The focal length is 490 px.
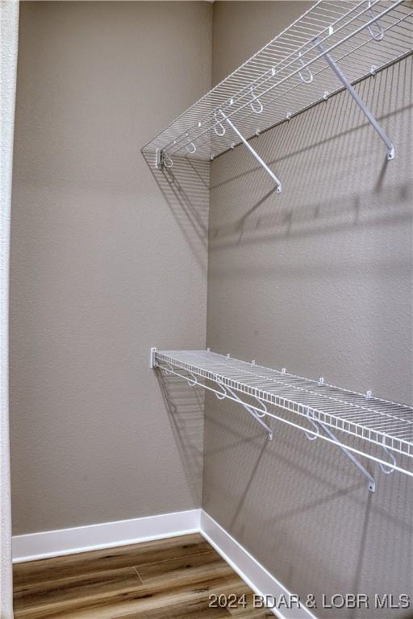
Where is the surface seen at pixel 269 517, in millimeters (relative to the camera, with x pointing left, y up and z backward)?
(-217, -723, -1697)

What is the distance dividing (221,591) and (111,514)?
0.58m

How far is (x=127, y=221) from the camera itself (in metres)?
2.08

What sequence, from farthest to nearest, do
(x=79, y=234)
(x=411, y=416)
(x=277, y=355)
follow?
(x=79, y=234) > (x=277, y=355) > (x=411, y=416)

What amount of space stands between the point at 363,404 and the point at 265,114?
1031 mm

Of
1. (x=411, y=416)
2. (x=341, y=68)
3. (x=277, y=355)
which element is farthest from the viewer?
(x=277, y=355)

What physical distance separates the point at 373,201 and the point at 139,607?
1.49 meters

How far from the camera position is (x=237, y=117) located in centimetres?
173

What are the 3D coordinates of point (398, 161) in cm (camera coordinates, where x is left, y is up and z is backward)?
(-45, 35, -115)

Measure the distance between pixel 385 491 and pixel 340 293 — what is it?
20.3 inches

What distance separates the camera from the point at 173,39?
2125mm

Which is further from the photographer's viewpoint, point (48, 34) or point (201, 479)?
point (201, 479)

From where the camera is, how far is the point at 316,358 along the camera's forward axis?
1453mm

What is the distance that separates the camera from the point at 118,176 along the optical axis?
6.78 ft

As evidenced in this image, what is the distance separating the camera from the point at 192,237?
222cm

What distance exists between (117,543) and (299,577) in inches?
34.6

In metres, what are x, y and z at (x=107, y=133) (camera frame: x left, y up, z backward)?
(0.41, 0.73, -2.04)

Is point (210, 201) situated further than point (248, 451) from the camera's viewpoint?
Yes

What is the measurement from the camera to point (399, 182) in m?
1.16

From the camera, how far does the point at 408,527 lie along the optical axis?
1.11 metres

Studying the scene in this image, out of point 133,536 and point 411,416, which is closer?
point 411,416

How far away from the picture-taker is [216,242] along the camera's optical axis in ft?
7.11

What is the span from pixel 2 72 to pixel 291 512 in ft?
5.15
